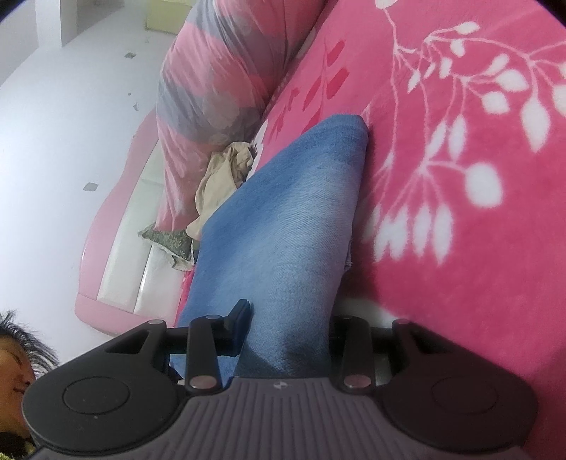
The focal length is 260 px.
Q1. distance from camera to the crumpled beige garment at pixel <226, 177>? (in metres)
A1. 0.588 m

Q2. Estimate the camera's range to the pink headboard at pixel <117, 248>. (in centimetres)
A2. 108.3 cm

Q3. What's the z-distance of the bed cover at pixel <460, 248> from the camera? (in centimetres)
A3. 7.8 cm

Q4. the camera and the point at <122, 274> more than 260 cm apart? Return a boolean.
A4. False

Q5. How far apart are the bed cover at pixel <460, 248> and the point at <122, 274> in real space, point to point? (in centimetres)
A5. 127.0 cm

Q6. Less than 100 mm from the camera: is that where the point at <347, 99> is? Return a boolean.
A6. False

